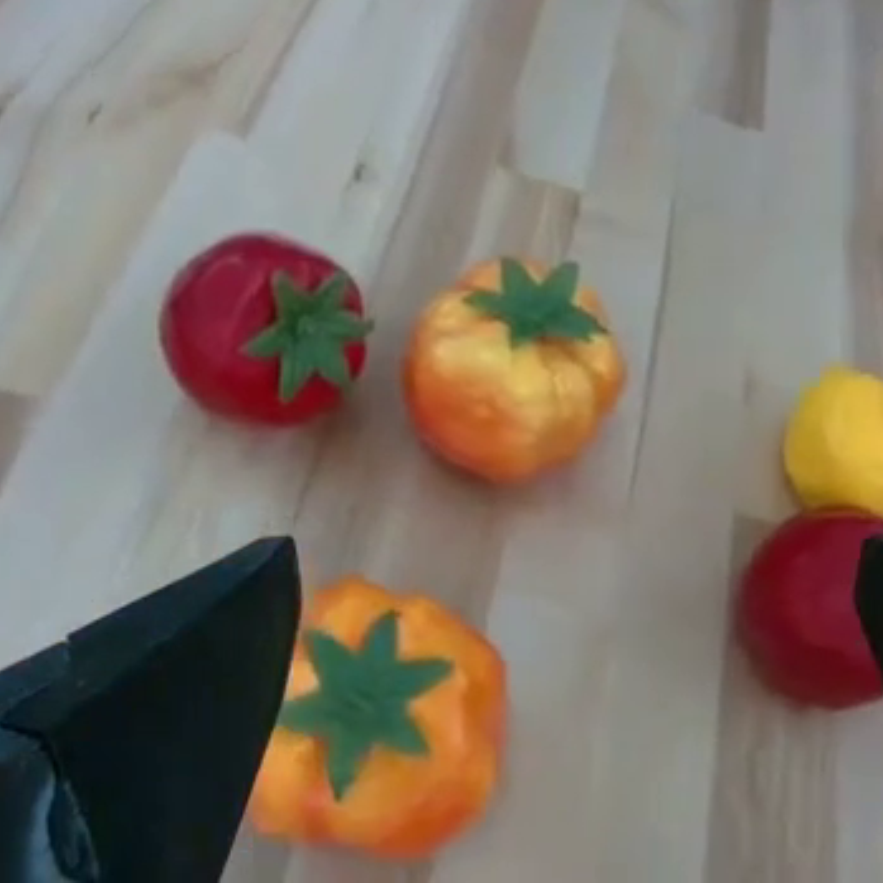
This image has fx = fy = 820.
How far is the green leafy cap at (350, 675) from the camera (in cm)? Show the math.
Real size ≈ 4.1 cm
Edge pixels: (316, 630), (410, 753)
Size in the image = sqrt((410 - 316)^2 + (753 - 630)^2) = 155 px
Distance from the camera = focal length * real size / size in the image = 820 * 4.1 / 155 = 21.7 cm
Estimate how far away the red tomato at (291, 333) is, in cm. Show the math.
Real size ≈ 6.6 cm
Edge pixels: (162, 310), (364, 346)
Size in the image = sqrt((364 - 162)^2 + (346 - 310)^2) = 205 px
Distance from the camera = focal length * real size / size in the image = 820 * 6.6 / 205 = 26.4 cm
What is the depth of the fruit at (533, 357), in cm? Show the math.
Real size ≈ 7.4 cm
Edge pixels: (408, 408), (608, 328)
Size in the image = sqrt((608 - 408)^2 + (408 - 328)^2) = 215 px
Distance from the camera = focal length * real size / size in the image = 820 * 7.4 / 215 = 28.2 cm
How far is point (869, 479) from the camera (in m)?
0.299
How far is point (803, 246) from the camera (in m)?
0.403
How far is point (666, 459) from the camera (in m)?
0.332
